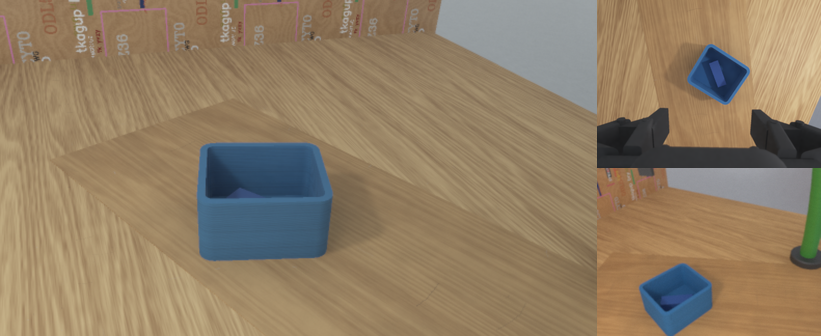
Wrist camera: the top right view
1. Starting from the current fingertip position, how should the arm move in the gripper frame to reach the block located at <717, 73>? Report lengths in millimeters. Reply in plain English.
For the jaws to reach the block located at <717, 73>, they need to travel 20mm right, 4mm up and 277mm forward.
